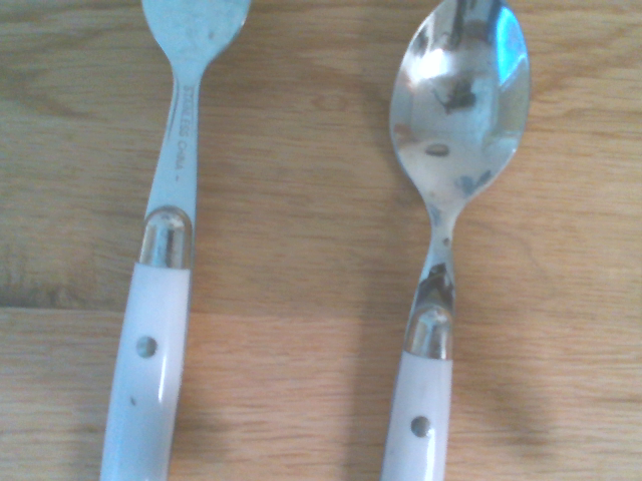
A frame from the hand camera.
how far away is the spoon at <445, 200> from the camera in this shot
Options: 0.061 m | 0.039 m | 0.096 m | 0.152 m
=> 0.152 m
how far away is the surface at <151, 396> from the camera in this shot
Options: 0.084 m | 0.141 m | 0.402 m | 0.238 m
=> 0.141 m
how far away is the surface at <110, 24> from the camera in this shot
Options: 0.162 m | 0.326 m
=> 0.162 m
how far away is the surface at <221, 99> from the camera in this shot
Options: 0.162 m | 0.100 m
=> 0.162 m
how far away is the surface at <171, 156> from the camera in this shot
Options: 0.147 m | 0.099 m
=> 0.147 m
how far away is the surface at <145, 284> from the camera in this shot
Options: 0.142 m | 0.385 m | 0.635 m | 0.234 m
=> 0.142 m
